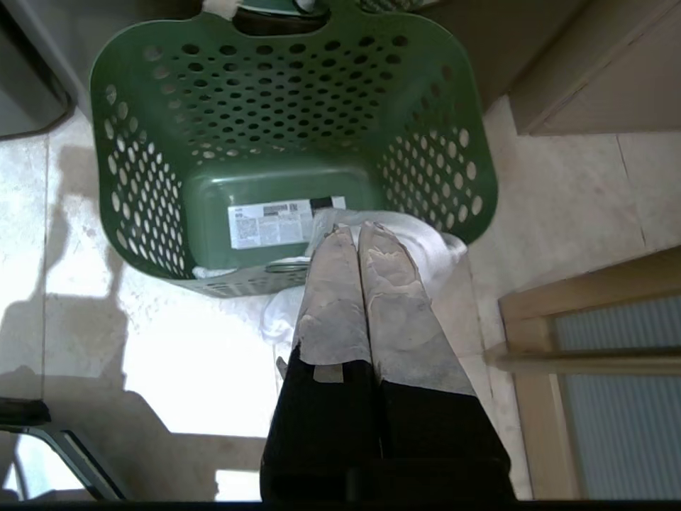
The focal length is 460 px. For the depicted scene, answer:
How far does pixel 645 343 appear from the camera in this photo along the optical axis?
0.498 meters

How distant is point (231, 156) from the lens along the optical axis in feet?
2.300

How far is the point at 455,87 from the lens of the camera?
1.694 feet

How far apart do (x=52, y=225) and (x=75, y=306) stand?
0.133 m

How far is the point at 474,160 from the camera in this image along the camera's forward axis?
1.639ft

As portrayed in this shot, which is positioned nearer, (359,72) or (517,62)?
(359,72)

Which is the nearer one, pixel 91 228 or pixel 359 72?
pixel 359 72

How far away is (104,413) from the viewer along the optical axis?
62.9 cm

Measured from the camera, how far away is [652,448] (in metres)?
0.502

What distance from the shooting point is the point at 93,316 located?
655 mm

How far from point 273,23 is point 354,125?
0.755 ft

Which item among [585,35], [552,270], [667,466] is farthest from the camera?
[552,270]

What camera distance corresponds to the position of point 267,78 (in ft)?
1.783

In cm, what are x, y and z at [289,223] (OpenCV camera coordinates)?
(-8.1, -5.1, 73.0)

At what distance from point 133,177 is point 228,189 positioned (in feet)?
0.804

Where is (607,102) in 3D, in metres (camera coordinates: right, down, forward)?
(0.421, -0.242, 0.743)

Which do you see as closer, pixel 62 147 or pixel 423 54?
pixel 423 54

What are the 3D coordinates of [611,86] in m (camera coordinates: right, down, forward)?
(0.399, -0.250, 0.695)

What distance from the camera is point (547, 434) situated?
0.678 m

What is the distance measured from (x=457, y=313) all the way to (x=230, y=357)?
36.9 cm

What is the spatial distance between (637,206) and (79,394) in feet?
3.188

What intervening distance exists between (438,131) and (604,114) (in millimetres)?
394

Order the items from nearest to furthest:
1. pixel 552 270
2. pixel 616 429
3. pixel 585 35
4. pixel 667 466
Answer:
pixel 667 466 < pixel 616 429 < pixel 585 35 < pixel 552 270
